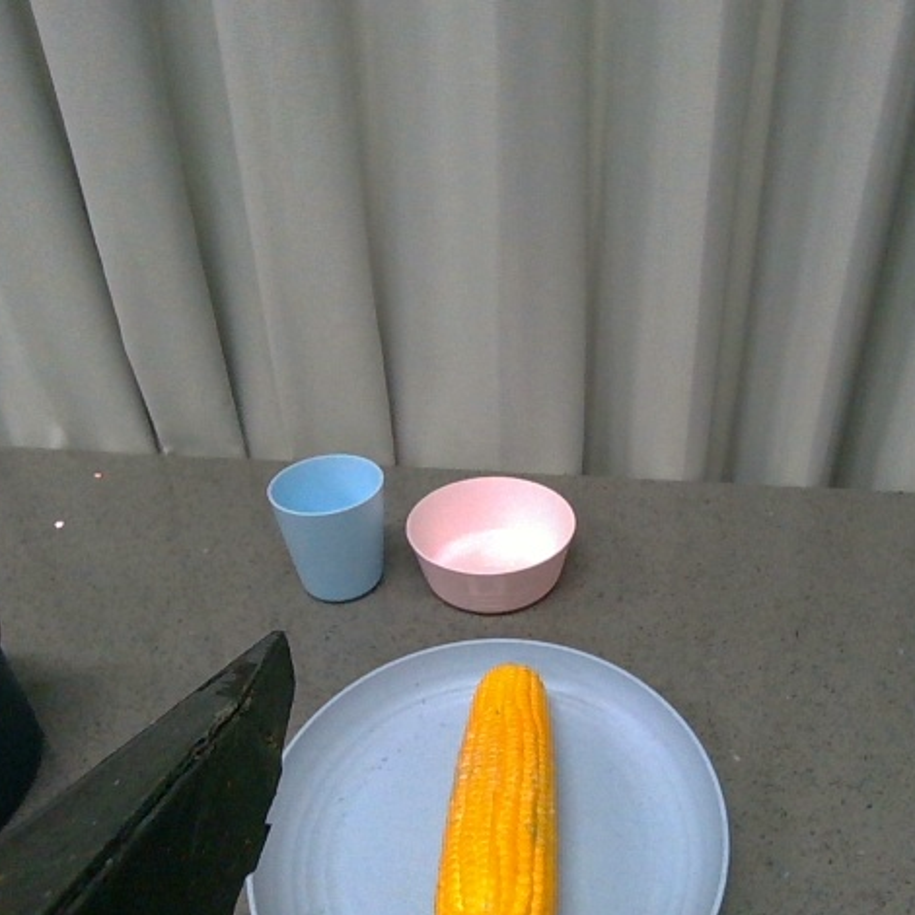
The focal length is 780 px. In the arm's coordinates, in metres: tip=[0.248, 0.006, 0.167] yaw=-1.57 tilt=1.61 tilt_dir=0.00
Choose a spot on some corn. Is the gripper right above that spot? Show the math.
Corn: pixel (499, 805)
Going straight down, the gripper lands: below the picture
Error right in the picture ~ -0.029 m
Error up in the picture ~ 0.161 m
Picture right, in the arm's axes = (cos(yaw), sin(yaw)) = (cos(-1.57), sin(-1.57)) = (0.001, -1.000)
Picture up, in the arm's axes = (-sin(yaw), cos(yaw)) = (1.000, 0.001)
Move = error right * picture right + error up * picture up = -0.029 * (0.001, -1.000) + 0.161 * (1.000, 0.001) = (0.161, 0.029) m
Goal = tip + move = (0.248, 0.006) + (0.161, 0.029) = (0.409, 0.035) m
Length of the move = sqrt(0.161**2 + 0.029**2) = 0.164 m
Lined up (within 0.02 m)? 0.164 >= 0.02, so no
